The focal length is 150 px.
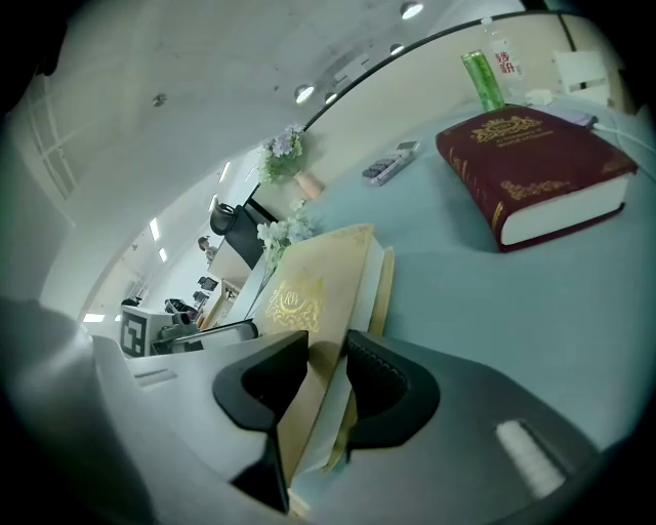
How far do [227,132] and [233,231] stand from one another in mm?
3140

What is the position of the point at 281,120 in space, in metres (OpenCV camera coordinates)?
(-1.487, -4.109, 3.734)

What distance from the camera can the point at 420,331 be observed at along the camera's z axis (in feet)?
0.349

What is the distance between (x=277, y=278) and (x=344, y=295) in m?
0.086

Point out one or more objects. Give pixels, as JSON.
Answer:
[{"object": "red book", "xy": [533, 169]}]

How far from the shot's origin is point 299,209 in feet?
2.470

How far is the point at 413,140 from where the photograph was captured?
10.81 inches

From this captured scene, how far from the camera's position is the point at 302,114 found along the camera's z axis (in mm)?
4663

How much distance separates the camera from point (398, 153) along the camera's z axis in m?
0.289

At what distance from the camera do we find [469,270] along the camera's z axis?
0.103 metres

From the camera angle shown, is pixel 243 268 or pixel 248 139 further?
pixel 248 139

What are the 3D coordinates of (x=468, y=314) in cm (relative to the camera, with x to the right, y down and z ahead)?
(10.3, 4.4, 8.7)

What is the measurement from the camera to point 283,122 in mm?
3825

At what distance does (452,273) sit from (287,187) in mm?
773

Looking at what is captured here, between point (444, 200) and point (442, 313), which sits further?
point (444, 200)

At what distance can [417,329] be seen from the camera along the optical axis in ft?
0.358

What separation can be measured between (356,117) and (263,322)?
66.6 cm

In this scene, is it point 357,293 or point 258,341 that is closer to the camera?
point 258,341
